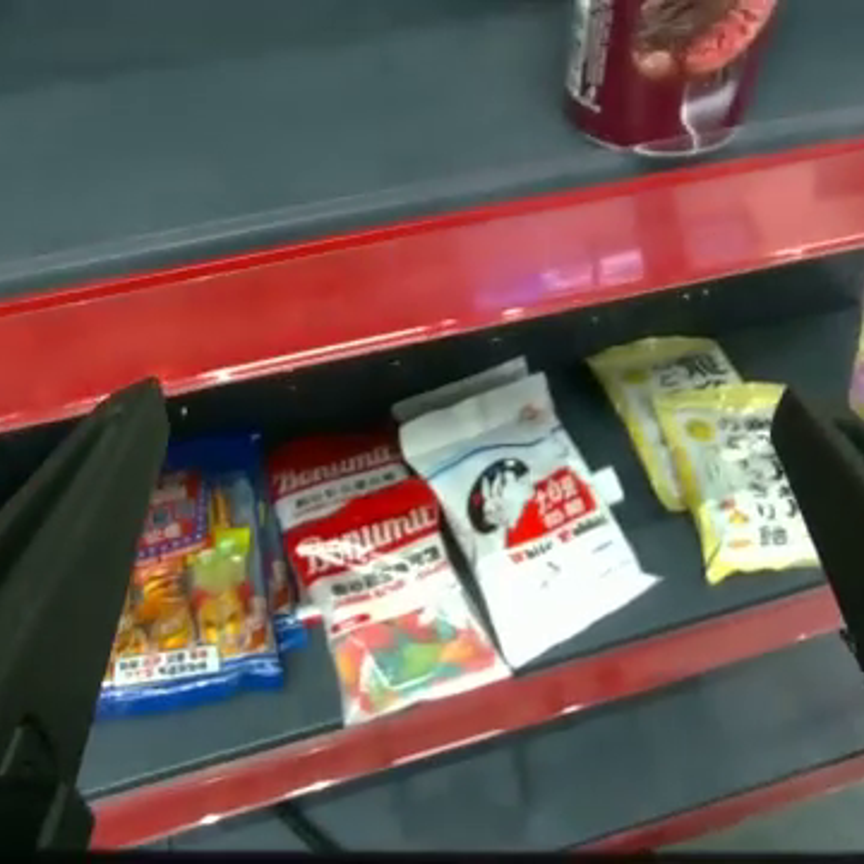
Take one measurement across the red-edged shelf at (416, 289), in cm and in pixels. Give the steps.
Physical size ≈ 3.8 cm
Edge pixels: (403, 226), (427, 339)
Size in pixels = √((427 - 403)² + (339 - 226)²) = 116 px
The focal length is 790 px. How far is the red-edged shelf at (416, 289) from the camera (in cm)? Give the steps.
Depth = focal length × physical size / size in pixels = 790 × 3.8 / 116 = 25.9 cm
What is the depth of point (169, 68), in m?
0.35
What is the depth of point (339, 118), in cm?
30.6
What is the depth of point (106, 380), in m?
0.25
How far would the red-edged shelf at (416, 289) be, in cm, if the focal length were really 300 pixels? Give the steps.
Depth = focal length × physical size / size in pixels = 300 × 3.8 / 116 = 9.8 cm
